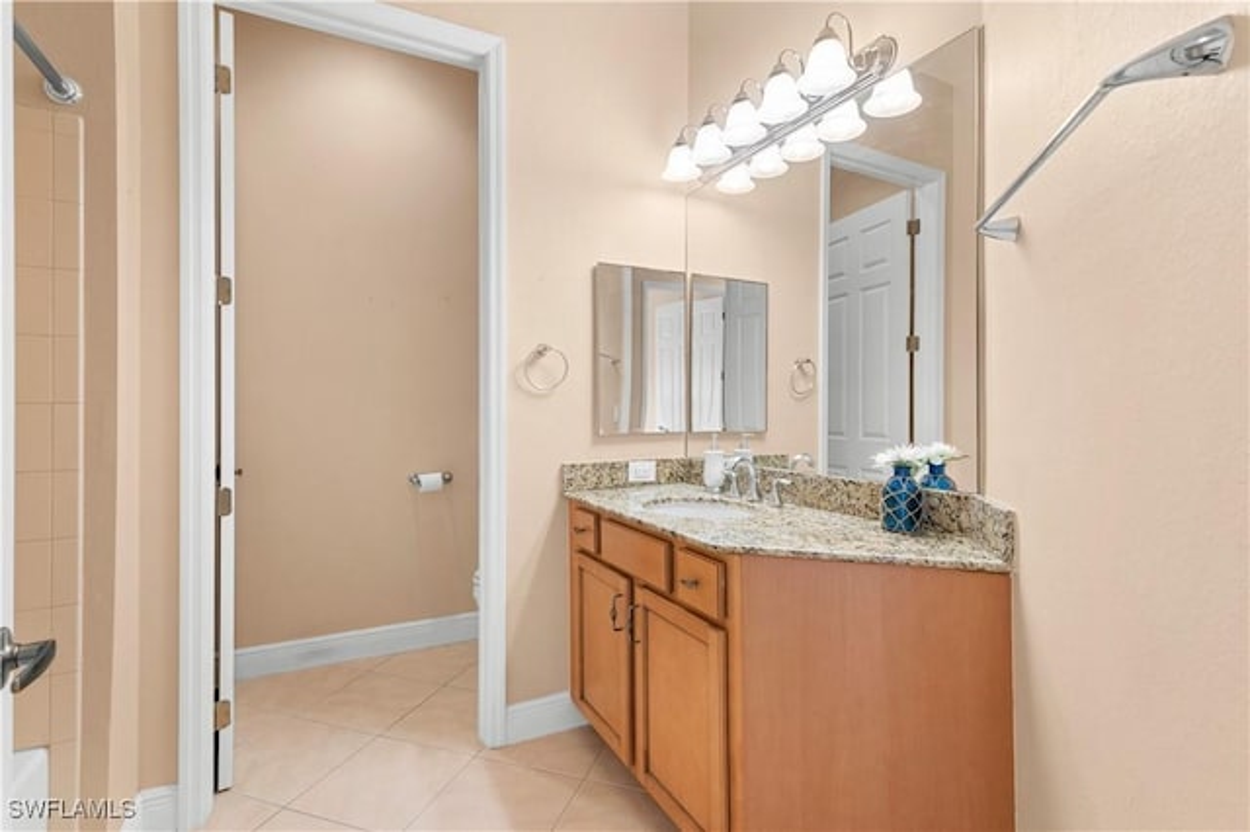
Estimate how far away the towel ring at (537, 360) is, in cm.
217.4
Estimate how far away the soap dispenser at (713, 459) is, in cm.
224.9
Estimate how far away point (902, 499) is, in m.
1.52
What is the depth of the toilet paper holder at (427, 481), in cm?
294.0
